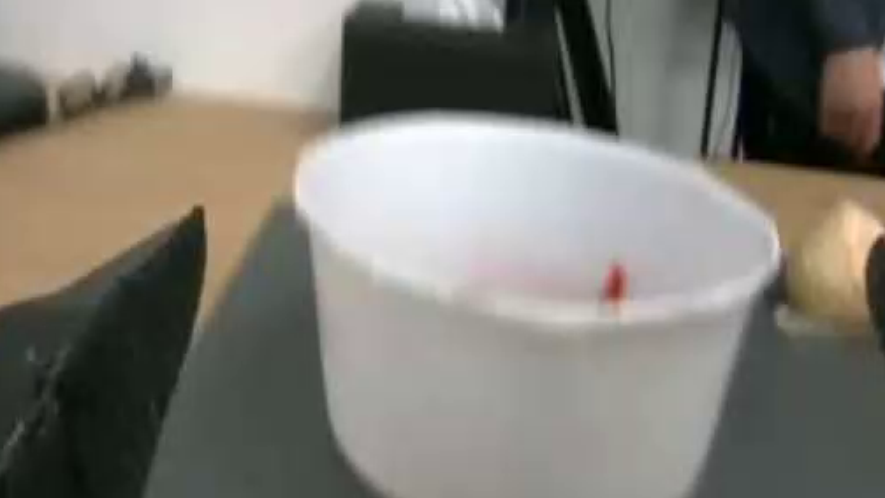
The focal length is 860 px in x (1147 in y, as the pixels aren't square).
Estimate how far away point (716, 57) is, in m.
2.904
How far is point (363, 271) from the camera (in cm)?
32.6
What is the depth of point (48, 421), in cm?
8.5
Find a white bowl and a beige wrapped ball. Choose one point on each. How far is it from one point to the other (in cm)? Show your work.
White bowl: at (528, 324), depth ≈ 30.6 cm
Beige wrapped ball: at (836, 263), depth ≈ 55.9 cm
Difference across the image ≈ 22.0 cm
Depth difference = 55.9 - 30.6 = 25.3 cm
Distance = sqrt(difference across the image^2 + depth difference^2) = sqrt(22.0^2 + 25.3^2) = 33.5 cm
